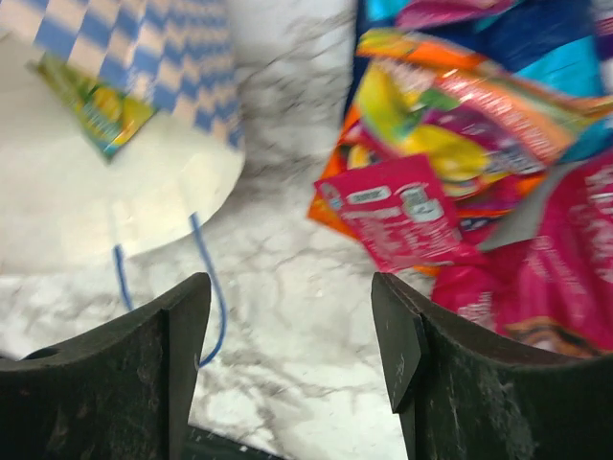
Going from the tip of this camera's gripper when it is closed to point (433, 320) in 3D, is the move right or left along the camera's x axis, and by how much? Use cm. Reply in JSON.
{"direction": "right", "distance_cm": 3.7}

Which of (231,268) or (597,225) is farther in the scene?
(231,268)

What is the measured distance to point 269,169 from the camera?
1.073 feet

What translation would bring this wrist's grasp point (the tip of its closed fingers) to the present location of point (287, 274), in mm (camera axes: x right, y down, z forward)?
(-11, 19, 183)

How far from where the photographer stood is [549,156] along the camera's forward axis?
19.6 centimetres

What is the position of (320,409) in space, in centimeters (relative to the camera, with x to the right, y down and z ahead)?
(1.1, 15.9, 33.6)

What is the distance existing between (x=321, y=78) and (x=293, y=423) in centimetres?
30.5

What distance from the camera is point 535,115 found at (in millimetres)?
189

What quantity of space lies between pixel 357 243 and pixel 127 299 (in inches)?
9.23

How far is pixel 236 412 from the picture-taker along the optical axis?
1.173ft

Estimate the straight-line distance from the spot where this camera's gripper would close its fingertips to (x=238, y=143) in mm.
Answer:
111

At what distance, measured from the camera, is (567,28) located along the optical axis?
22.0 cm

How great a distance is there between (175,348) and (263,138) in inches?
9.75

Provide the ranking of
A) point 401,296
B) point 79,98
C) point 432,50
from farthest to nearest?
point 79,98
point 432,50
point 401,296

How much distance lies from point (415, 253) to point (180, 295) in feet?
0.617

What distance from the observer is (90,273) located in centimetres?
38.3

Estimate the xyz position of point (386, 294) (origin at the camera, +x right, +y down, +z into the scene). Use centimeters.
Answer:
(2.5, 2.0, 12.2)

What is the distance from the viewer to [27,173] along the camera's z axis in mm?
336

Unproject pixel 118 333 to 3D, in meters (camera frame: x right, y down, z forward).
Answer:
(-0.043, 0.023, 0.086)

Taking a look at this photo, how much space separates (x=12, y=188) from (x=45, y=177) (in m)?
0.027

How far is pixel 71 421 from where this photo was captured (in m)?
0.060

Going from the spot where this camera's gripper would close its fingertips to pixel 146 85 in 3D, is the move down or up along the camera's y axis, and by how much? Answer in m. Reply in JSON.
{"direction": "up", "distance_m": 0.083}

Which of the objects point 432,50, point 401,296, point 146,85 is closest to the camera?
point 401,296

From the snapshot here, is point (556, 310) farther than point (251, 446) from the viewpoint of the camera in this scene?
No

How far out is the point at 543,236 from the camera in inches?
8.53

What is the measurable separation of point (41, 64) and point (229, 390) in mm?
351
